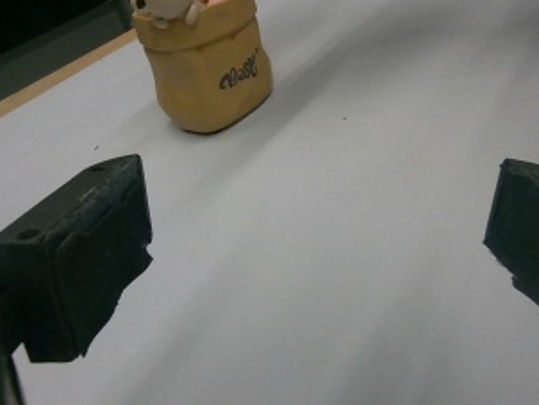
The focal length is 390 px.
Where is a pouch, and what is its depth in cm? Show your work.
Position in the image: (207, 57)
Opposite edges: (154, 78), (261, 44)
Span in pixels = √((261 - 154)² + (78 - 44)²) = 112 px
Physical span ≈ 7.4 cm
Depth = focal length · physical span / span in pixels = 390 · 7.4 / 112 = 25.8 cm
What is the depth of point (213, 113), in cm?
25.3
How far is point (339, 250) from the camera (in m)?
0.178
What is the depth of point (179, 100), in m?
0.252
